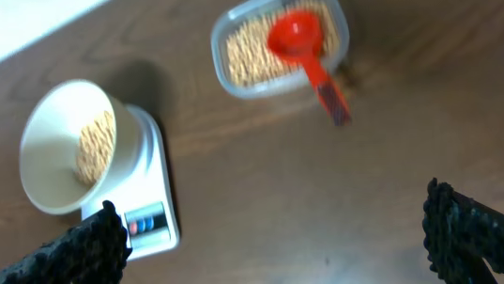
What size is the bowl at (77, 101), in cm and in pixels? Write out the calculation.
Physical size ≈ 17.1 cm
Edges: (25, 191), (121, 104)
Apparent size = √((121 − 25)² + (191 − 104)²) = 130 px
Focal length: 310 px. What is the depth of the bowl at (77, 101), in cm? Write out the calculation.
Depth = focal length × physical size / apparent size = 310 × 17.1 / 130 = 40.8 cm
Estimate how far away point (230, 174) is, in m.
0.41
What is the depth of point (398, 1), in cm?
38.9
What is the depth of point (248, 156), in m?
0.41
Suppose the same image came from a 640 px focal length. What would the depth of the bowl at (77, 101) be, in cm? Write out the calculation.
Depth = focal length × physical size / apparent size = 640 × 17.1 / 130 = 84.2 cm
